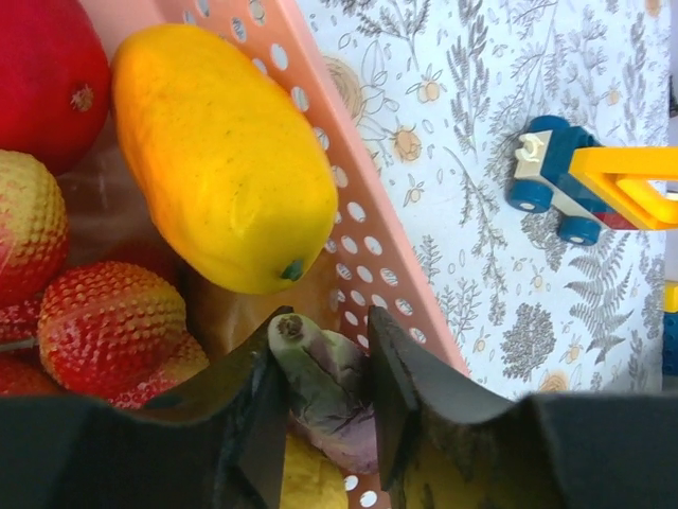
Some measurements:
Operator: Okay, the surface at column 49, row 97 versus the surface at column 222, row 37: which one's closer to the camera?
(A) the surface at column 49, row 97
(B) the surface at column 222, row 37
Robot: (A)
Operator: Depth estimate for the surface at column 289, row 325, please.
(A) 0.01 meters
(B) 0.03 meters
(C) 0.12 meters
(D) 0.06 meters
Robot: (C)
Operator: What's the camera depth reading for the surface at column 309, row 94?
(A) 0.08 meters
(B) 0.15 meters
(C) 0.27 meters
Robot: (B)
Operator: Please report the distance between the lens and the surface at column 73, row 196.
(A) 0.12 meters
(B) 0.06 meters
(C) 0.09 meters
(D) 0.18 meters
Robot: (D)
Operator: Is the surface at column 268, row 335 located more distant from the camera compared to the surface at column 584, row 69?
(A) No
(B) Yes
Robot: (A)
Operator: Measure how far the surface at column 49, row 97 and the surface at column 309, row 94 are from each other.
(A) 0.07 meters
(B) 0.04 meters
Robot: (A)
